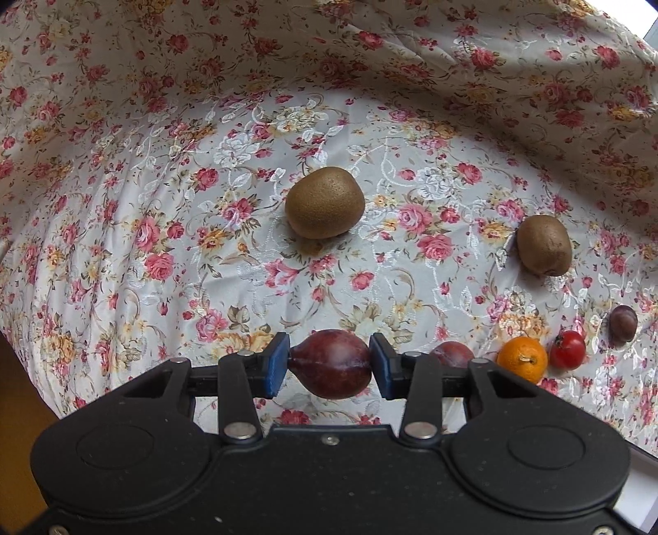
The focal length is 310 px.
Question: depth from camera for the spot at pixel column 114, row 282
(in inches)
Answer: 8.9

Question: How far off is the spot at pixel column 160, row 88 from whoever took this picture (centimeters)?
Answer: 29.5

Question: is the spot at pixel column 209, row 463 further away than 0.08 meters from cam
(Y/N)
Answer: N

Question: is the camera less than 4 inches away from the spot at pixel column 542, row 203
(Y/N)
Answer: N

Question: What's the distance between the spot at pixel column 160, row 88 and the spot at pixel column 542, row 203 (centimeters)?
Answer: 46.2

